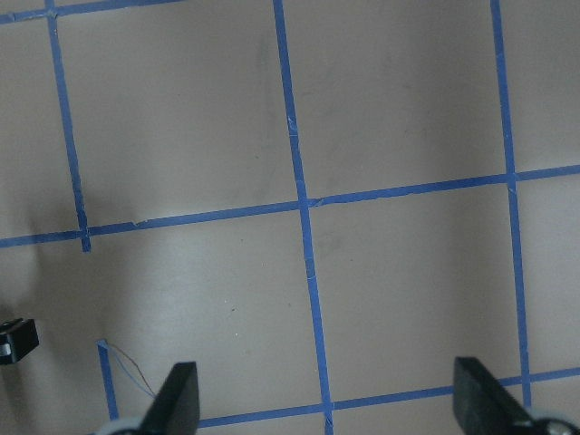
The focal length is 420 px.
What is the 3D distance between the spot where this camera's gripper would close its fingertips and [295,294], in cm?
32.5

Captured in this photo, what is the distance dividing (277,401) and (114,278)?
235 millimetres

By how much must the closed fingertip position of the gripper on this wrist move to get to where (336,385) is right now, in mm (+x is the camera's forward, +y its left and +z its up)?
(335, -41, -140)

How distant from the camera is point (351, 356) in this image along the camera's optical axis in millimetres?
492

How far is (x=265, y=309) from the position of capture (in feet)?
1.590

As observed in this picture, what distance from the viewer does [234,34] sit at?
456mm

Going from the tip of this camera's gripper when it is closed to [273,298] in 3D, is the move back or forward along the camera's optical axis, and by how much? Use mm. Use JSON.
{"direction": "forward", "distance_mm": 324}

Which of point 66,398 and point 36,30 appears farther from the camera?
point 66,398

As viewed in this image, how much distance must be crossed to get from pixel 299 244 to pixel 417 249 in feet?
0.444

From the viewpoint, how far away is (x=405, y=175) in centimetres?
47.6

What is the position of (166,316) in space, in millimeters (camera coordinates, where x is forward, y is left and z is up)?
(482, 143, -113)

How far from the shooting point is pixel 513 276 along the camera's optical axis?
49.0 cm

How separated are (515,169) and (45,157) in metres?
0.525

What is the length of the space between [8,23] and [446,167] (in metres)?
0.503

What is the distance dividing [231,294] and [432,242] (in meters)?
0.238

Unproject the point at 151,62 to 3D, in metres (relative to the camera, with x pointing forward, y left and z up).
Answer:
(0.457, 0.152, 0.168)

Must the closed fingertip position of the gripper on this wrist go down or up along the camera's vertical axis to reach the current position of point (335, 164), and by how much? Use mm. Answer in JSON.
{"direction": "up", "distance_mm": 117}

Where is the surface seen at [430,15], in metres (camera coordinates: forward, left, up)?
(0.461, -0.152, 0.221)

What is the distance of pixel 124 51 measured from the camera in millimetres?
454

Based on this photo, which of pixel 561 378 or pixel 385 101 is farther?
pixel 561 378

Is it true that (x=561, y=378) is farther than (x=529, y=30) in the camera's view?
Yes

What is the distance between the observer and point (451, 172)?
1.566 ft

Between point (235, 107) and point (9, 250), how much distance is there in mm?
299

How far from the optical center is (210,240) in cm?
47.6

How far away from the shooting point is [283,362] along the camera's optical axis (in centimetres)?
49.1
